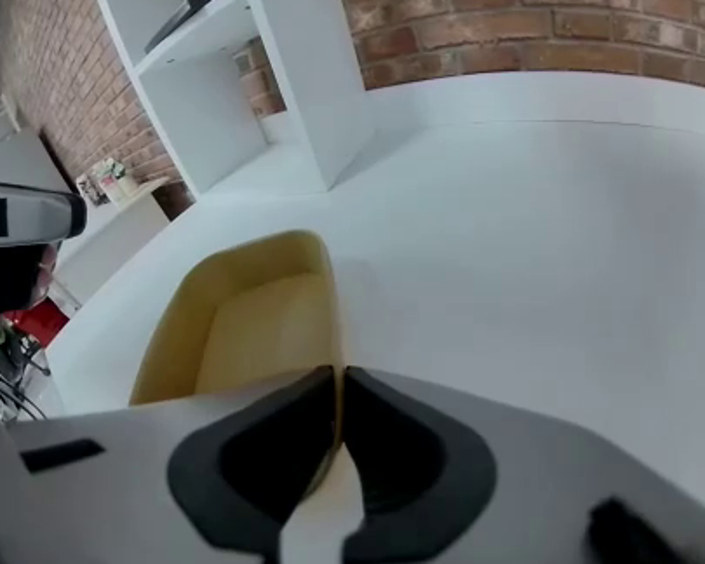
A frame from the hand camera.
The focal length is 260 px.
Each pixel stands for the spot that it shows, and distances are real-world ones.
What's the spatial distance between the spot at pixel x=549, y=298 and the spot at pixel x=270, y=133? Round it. 60 cm
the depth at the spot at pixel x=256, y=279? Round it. 20 cm
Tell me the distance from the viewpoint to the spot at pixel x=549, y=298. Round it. 16 cm
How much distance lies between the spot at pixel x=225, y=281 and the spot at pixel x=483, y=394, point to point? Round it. 19 cm
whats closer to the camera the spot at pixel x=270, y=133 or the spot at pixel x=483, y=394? the spot at pixel x=483, y=394
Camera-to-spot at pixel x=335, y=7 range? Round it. 27 cm
